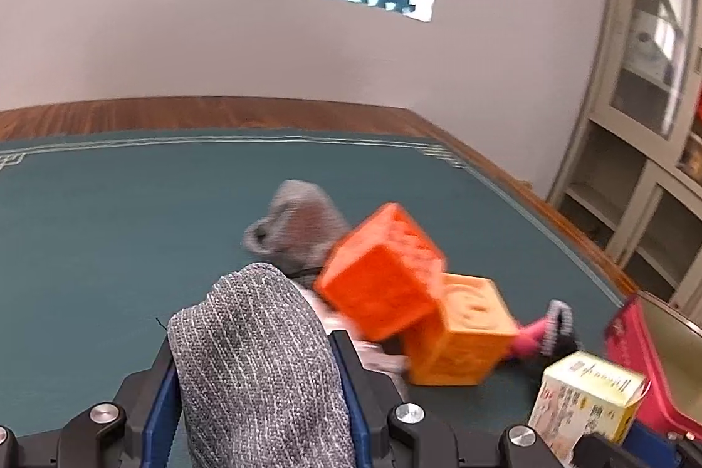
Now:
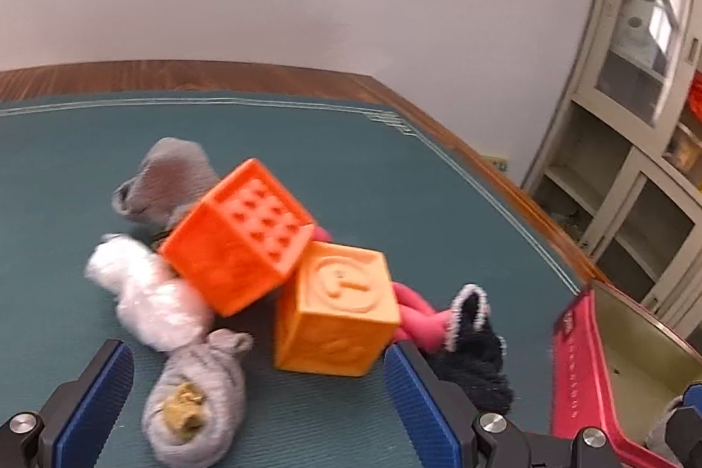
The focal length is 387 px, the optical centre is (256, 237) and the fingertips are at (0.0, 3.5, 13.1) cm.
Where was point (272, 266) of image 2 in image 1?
[428, 296]
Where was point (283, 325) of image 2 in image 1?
[418, 345]
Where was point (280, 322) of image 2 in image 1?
[411, 343]
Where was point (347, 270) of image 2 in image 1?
[469, 295]
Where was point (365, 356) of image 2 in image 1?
[482, 367]
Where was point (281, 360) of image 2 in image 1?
[419, 376]
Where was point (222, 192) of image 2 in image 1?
[383, 235]
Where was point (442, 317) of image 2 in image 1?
[533, 330]
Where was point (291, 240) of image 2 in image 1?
[431, 272]
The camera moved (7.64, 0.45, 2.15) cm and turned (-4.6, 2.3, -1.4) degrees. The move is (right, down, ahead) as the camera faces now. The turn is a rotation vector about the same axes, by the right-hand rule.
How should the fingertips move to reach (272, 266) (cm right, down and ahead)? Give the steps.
Same point in image 1: (428, 296)
Lens distortion: too large to triangulate
Depth by eye ~ 17.5 cm
Right of the camera = (x - centre x) * depth / focal length = (272 - 256) * 17.5 / 387 = 0.7 cm
Down from the camera = (y - centre y) * depth / focal length = (266 - 237) * 17.5 / 387 = 1.3 cm
Offset = (right, down, depth) - fingertips = (0.7, 1.3, 17.5) - (0.0, 3.5, 13.1) = (0.7, -2.2, 4.4) cm
Between the fingers? no
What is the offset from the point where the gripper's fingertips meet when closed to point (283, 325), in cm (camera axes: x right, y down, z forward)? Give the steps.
Same point in image 1: (418, 345)
Lens distortion: too large to triangulate
Depth by eye ~ 20.5 cm
Right of the camera = (x - centre x) * depth / focal length = (283 - 256) * 20.5 / 387 = 1.4 cm
Down from the camera = (y - centre y) * depth / focal length = (325 - 237) * 20.5 / 387 = 4.7 cm
Offset = (right, down, depth) - fingertips = (1.4, 4.7, 20.5) - (0.0, 3.5, 13.1) = (1.4, 1.2, 7.4) cm
Between the fingers? no
